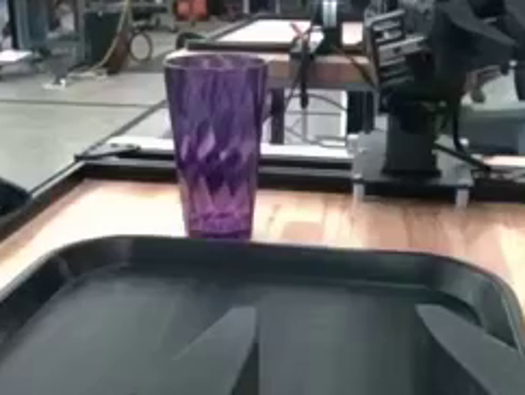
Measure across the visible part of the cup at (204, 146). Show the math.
Physical span ≈ 7.1 cm
Endpoints: (174, 146), (259, 146)
Span in the image = 259 - 174 = 85 px
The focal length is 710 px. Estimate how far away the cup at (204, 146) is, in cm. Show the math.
Depth = focal length × physical span / span in the image = 710 × 7.1 / 85 = 59.3 cm
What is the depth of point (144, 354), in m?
0.450
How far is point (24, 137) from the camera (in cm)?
398.5
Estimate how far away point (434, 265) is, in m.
0.543
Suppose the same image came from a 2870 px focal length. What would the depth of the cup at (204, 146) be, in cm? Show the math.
Depth = focal length × physical span / span in the image = 2870 × 7.1 / 85 = 239.7 cm
